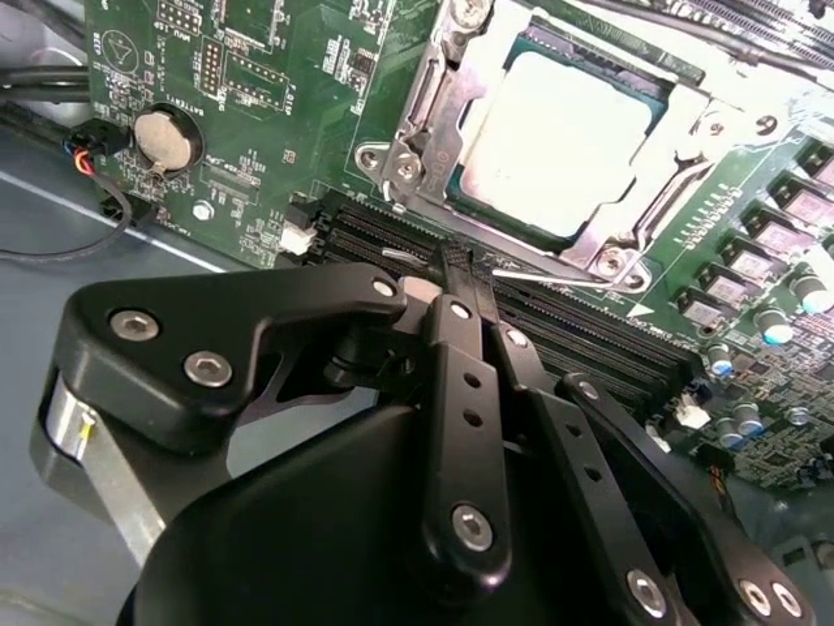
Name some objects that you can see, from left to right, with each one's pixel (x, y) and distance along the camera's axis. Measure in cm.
1. black cable: [26, 132], 20.6 cm
2. black cable: [41, 93], 18.4 cm
3. black cable: [46, 73], 18.0 cm
4. black cable: [47, 133], 20.4 cm
5. black cable connector: [99, 137], 17.0 cm
6. black cable: [106, 183], 17.1 cm
7. black cable connector: [143, 213], 19.0 cm
8. green circuit board: [282, 95], 15.7 cm
9. black memory slot: [643, 371], 18.7 cm
10. silver capacitor: [719, 357], 17.2 cm
11. silver capacitor: [729, 437], 18.9 cm
12. black cable: [746, 51], 12.3 cm
13. silver capacitor: [747, 417], 18.4 cm
14. silver capacitor: [773, 324], 15.8 cm
15. silver capacitor: [798, 416], 18.5 cm
16. silver capacitor: [813, 296], 14.8 cm

